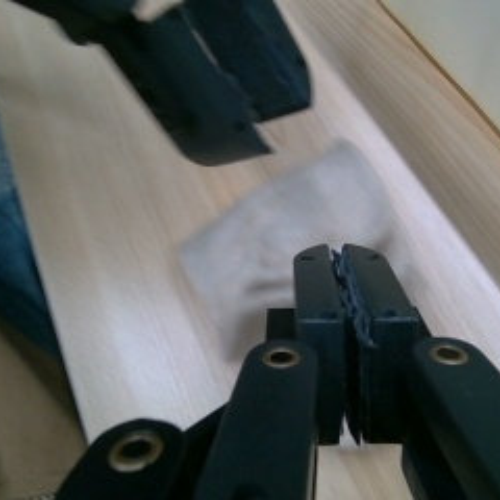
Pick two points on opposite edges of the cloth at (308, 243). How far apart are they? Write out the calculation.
Actual span ≈ 8.9 cm
Edge pixels: (197, 289), (392, 210)
Span in pixels = √((392 − 197)² + (289 − 210)²) = 210 px
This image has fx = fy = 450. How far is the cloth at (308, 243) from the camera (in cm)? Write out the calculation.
Distance from the camera = focal length × actual span / span in pixels = 450 × 8.9 / 210 = 19.1 cm
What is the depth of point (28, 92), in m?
0.244
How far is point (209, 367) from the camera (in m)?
0.176
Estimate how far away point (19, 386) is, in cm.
19.0
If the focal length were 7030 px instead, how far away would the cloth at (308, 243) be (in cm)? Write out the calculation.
Distance from the camera = focal length × actual span / span in pixels = 7030 × 8.9 / 210 = 297.9 cm
